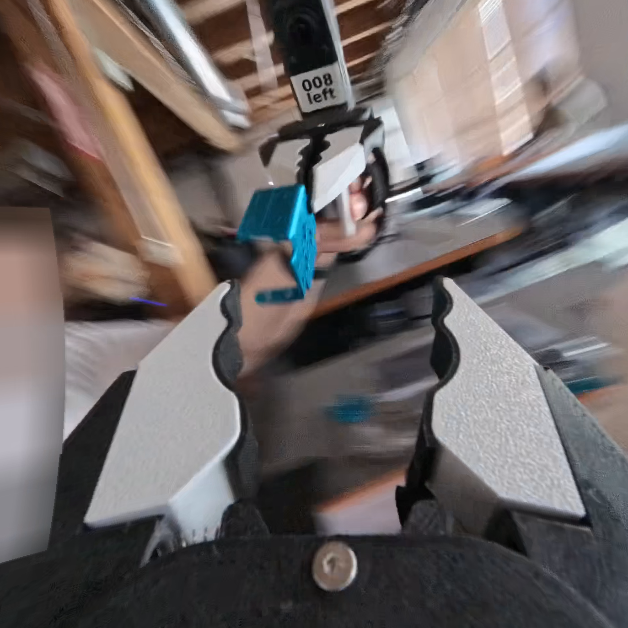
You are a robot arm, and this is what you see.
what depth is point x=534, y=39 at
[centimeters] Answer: Roughly 396.2 centimeters.
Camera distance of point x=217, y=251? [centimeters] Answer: The camera is 150.1 centimeters from point x=217, y=251.
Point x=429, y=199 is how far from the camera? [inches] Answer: The camera is 145.0 inches from point x=429, y=199.
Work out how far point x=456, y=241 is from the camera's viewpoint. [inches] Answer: That's 46.7 inches.
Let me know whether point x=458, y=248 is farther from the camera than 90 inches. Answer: no
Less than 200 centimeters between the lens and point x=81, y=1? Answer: no
